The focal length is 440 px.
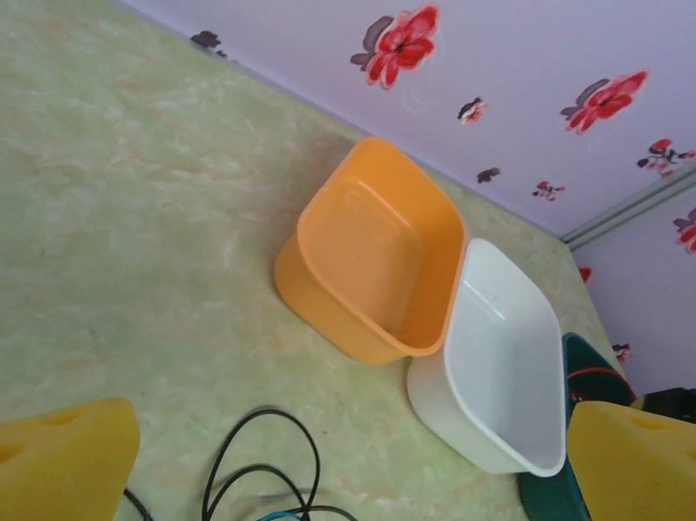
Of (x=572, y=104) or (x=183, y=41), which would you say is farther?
(x=572, y=104)

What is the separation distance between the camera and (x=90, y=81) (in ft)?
1.203

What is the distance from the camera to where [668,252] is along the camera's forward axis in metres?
0.783

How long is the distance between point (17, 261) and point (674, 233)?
3.133 feet

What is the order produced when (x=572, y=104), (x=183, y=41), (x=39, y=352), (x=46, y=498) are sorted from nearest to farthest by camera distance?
(x=46, y=498), (x=39, y=352), (x=183, y=41), (x=572, y=104)

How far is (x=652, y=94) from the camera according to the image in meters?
0.639

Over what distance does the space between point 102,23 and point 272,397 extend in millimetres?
381

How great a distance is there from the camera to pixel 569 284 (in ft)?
2.570

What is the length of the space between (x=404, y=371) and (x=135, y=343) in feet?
0.802

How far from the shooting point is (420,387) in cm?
38.8

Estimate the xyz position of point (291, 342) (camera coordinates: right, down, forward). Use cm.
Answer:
(-4.7, 6.8, 35.9)

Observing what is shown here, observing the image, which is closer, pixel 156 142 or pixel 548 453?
pixel 156 142

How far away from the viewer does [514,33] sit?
0.541 m

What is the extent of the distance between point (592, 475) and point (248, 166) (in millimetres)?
400

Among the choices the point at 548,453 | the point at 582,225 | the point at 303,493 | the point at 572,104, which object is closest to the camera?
the point at 303,493

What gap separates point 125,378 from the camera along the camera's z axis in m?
0.270

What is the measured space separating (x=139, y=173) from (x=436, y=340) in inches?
11.10

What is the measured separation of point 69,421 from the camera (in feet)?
0.260

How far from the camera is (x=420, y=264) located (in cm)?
51.2

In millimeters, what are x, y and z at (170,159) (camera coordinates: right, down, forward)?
(-155, -88, 377)

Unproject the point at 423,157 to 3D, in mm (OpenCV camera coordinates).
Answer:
(122, -166, 697)

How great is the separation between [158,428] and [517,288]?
0.438 m

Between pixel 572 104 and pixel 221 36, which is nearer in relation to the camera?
pixel 221 36
